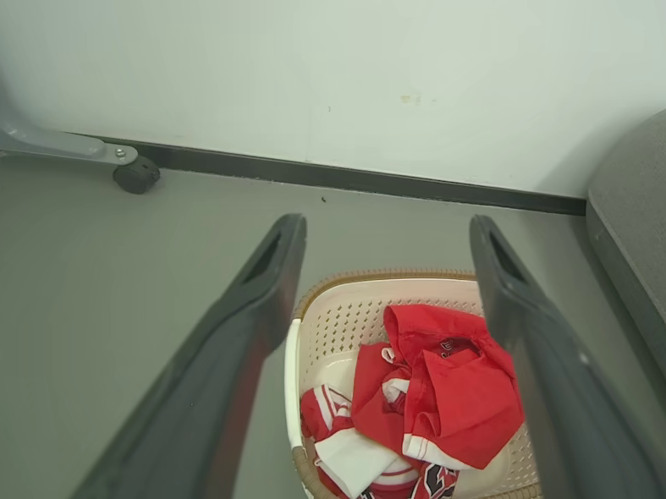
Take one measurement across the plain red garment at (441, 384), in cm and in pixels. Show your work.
Actual size ≈ 16.5 cm
Edge pixels: (422, 460), (460, 311)
Apparent size = √((460 - 422)² + (460 - 311)²) = 154 px
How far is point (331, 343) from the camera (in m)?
0.51
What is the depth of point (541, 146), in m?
0.73
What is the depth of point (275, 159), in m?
0.71
